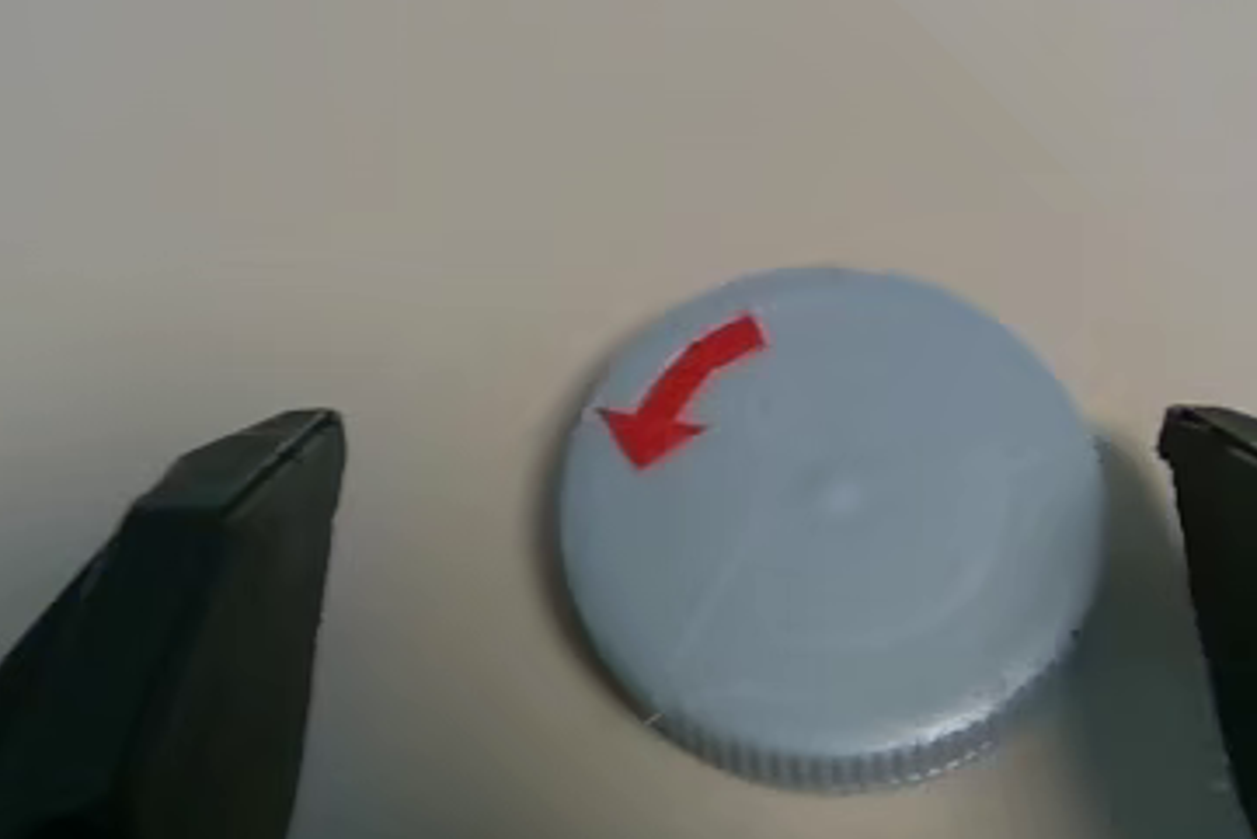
Input: how wide would u say the cap is
Output: 5 cm
